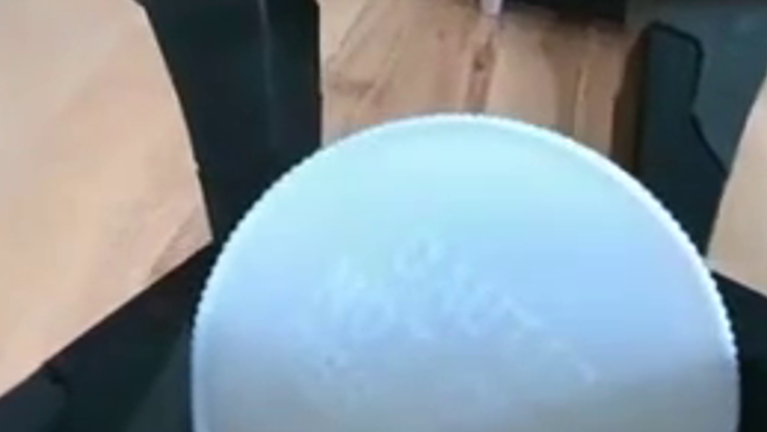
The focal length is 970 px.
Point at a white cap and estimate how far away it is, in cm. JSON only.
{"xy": [463, 368], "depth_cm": 7.8}
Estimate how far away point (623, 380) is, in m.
0.077
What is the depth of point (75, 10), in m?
0.475
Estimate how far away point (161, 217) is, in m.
0.367
